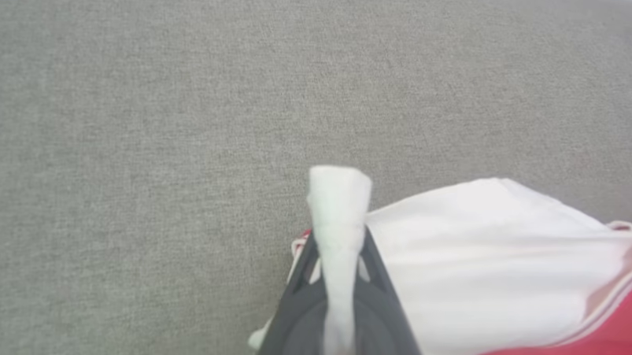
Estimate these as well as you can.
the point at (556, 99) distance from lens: 0.277 metres
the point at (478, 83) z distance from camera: 0.272 metres
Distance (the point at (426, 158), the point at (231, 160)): 0.112 metres
